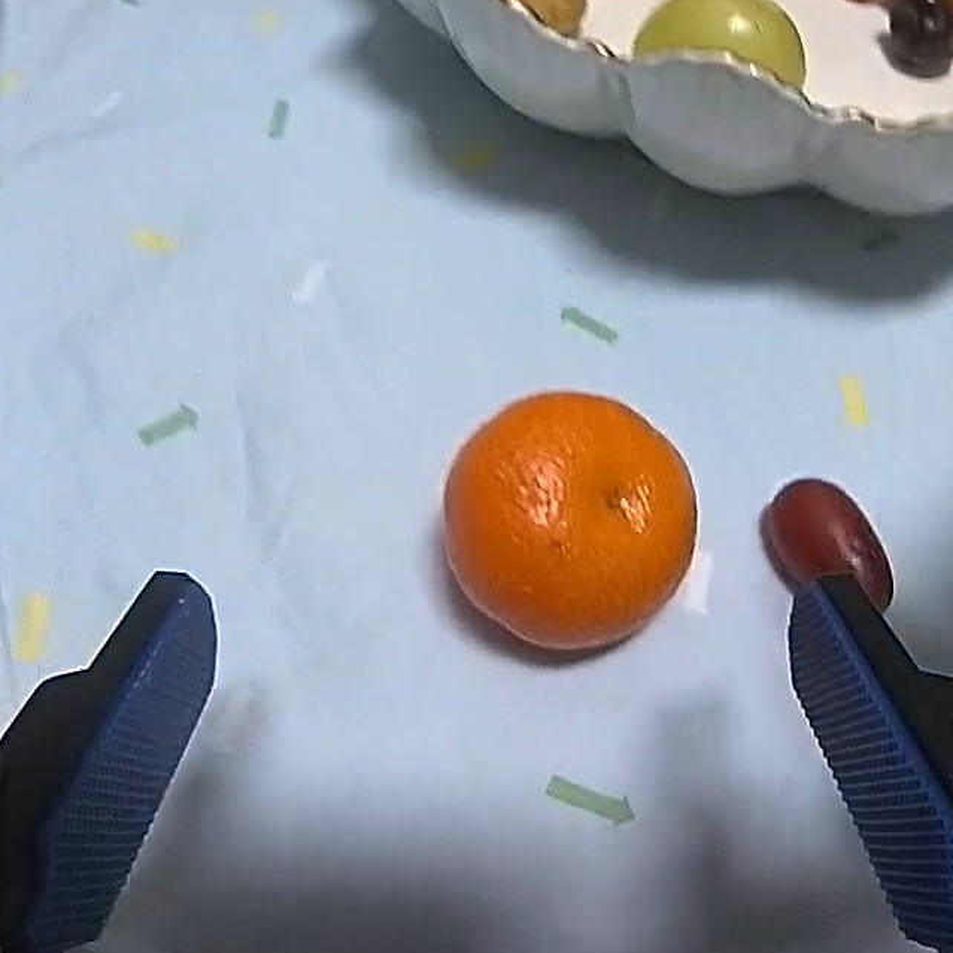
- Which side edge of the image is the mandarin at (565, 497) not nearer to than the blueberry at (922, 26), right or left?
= right
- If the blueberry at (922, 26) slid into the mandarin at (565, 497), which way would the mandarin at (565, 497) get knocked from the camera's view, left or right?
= left
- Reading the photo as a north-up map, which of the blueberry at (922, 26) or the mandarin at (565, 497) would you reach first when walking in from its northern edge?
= the blueberry
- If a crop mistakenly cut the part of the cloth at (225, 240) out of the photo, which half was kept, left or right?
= right
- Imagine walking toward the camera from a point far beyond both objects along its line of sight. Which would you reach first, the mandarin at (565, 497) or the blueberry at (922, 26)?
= the blueberry
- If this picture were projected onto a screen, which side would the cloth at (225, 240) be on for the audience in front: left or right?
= left
